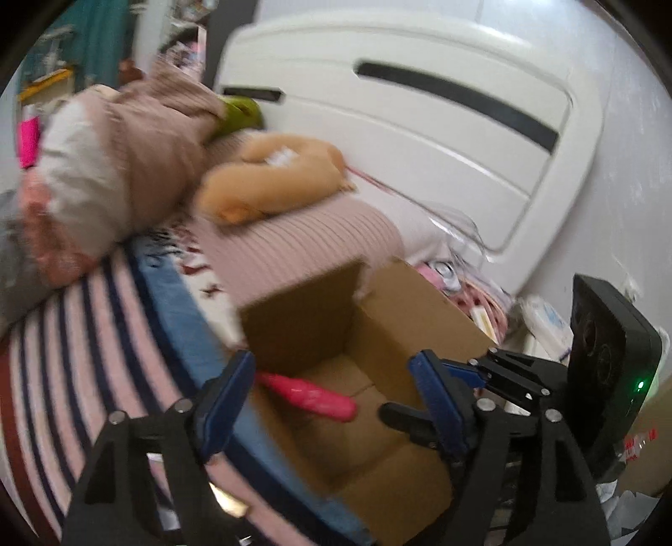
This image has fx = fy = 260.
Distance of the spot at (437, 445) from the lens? Looks like 117 mm.
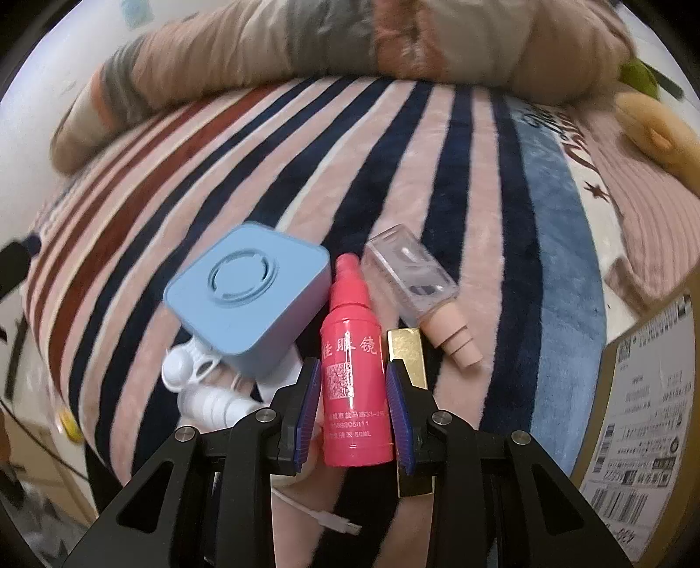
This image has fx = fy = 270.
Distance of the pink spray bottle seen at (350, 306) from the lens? Looks like 139 mm.
